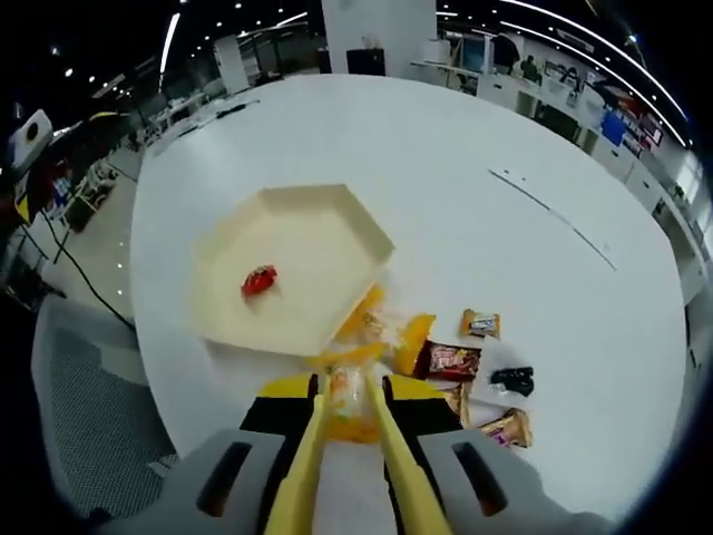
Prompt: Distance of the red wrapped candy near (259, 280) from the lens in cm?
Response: About 21.9 cm.

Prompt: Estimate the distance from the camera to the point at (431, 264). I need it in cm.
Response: About 23.3 cm.

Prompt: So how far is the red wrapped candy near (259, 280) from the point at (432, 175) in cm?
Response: About 28.4 cm.

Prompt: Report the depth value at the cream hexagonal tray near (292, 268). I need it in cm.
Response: About 24.1 cm.

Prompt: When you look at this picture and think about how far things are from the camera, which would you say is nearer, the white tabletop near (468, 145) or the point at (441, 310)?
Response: The point at (441, 310).

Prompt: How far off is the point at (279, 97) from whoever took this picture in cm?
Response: About 78.5 cm.

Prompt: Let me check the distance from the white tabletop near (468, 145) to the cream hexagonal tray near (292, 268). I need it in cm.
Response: About 41.3 cm.

